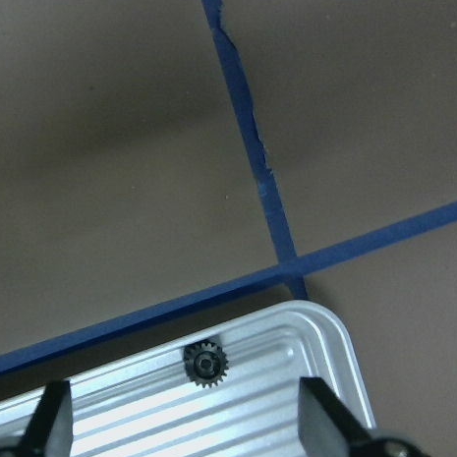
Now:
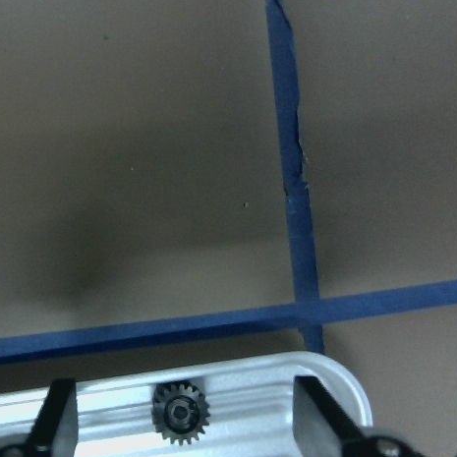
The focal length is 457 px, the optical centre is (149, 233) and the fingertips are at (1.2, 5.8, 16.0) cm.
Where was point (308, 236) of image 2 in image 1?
[279, 210]
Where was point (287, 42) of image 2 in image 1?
[234, 61]
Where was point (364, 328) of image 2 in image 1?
[336, 273]
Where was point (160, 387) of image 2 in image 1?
[187, 348]
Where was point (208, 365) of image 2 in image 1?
[220, 325]
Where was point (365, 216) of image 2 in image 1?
[322, 186]
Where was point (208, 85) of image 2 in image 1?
[179, 108]
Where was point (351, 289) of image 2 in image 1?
[320, 244]
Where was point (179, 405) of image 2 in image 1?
[204, 358]
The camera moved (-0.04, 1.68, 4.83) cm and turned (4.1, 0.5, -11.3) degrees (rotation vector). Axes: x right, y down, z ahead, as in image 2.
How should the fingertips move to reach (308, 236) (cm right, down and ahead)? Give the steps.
Match in image 1: (279, 210)
Lens distortion: small
Corrected for the turn = (279, 210) rotated by (-4.1, -0.5, 11.3) degrees = (274, 268)
Disparity in x = 274 - 308 = -34 px
Pixels from centre = 274 - 149 = 125 px
Depth = (focal length · move right - pixels from centre · move ahead) / disparity = (457 · (-0.04) - 125 · 4.83) / (-34) = (-18.28 - 603.75) / (-34) = -622.03 / (-34) = 18.3 cm
Right of the camera = (x - centre x) · depth / focal length = (308 - 149) · 18.3 / 457 = 6.4 cm
Down from the camera = (y - centre y) · depth / focal length = (236 - 233) · 18.3 / 457 = 0.1 cm
From the fingertips = (right, down, depth) - fingertips = (6.4, 0.1, 18.3) - (1.2, 5.8, 16.0) = (5.2, -5.7, 2.3) cm
Would the fingertips close on that exact spot? no
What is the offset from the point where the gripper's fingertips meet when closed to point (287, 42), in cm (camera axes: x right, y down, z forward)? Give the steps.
Match in image 1: (234, 61)
Lens distortion: small
Corrected for the turn = (234, 61) rotated by (-4.1, -0.5, 11.3) degrees = (256, 116)
Disparity in y = 116 - 42 = 74 px
Pixels from centre = 116 - 233 = -117 px
Depth = (focal length · move down - pixels from centre · move ahead) / disparity = (457 · 1.68 - (-117) · 4.83) / 74 = (767.76 - (-565.11)) / 74 = 1332.87 / 74 = 18.0 cm
Right of the camera = (x - centre x) · depth / focal length = (287 - 149) · 18.0 / 457 = 5.4 cm
Down from the camera = (y - centre y) · depth / focal length = (42 - 233) · 18.0 / 457 = -7.5 cm
From the fingertips = (right, down, depth) - fingertips = (5.4, -7.5, 18.0) - (1.2, 5.8, 16.0) = (4.2, -13.3, 2.0) cm
Would the fingertips close on that exact spot? no
